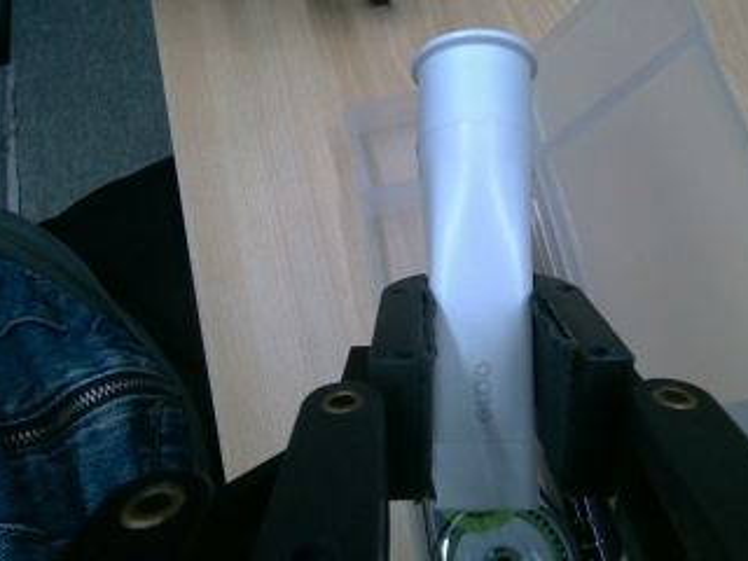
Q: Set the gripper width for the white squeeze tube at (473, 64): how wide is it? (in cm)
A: ~2 cm.
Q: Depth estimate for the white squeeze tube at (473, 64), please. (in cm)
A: ~10 cm.
